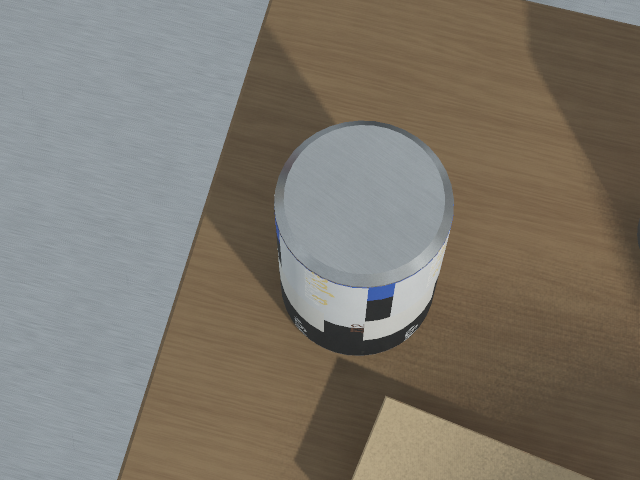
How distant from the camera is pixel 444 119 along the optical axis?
0.683 meters

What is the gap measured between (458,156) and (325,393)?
0.457 ft

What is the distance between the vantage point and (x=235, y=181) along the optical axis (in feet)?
2.201

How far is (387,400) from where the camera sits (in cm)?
59.7

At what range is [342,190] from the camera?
550mm

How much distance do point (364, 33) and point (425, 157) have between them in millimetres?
164

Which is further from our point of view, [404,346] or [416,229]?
[404,346]

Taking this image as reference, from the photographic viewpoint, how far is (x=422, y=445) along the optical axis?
59.0 cm

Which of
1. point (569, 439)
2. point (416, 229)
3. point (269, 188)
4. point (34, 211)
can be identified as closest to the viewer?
point (416, 229)

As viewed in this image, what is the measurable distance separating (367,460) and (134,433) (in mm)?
114

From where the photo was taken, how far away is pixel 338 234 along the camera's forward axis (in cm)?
54.3

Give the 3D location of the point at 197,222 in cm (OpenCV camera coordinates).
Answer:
(-14.4, -2.1, 157.7)

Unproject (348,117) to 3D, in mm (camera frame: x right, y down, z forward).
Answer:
(14, -62, 683)

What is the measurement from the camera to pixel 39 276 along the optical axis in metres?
1.553

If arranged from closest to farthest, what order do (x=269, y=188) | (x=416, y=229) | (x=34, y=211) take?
(x=416, y=229) → (x=269, y=188) → (x=34, y=211)

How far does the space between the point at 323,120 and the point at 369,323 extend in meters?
0.138

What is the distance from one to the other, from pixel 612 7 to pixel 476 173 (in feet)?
3.537

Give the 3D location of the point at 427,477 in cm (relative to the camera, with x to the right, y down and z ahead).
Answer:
(4.7, 10.4, 58.5)

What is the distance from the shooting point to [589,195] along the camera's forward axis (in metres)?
0.668

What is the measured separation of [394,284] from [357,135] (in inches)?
2.56

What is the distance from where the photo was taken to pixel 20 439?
1.486 m

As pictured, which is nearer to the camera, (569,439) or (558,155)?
(569,439)

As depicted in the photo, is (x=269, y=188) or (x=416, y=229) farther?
(x=269, y=188)
